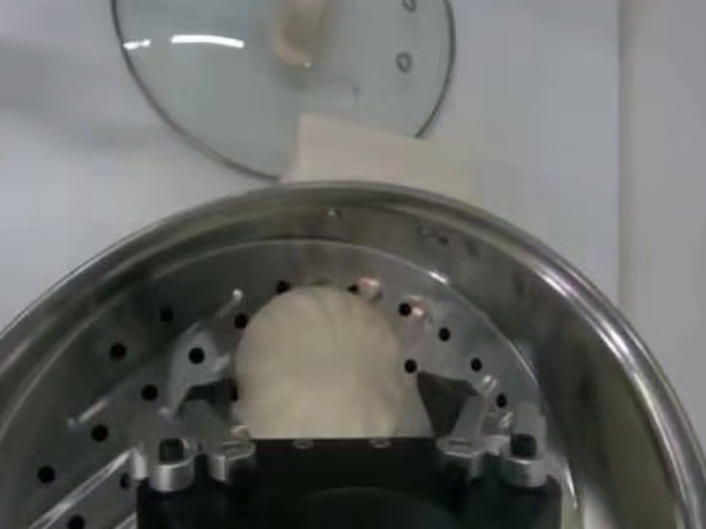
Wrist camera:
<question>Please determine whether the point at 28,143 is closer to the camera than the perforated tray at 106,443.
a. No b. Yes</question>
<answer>a</answer>
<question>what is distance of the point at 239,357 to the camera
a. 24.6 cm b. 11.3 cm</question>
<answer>a</answer>
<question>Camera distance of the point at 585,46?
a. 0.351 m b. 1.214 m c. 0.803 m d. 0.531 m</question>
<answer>d</answer>
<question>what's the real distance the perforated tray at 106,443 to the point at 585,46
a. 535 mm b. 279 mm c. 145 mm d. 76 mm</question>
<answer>a</answer>
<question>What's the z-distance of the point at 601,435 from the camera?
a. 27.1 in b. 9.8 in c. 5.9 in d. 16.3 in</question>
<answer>b</answer>
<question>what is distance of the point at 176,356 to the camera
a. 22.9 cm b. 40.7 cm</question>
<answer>a</answer>
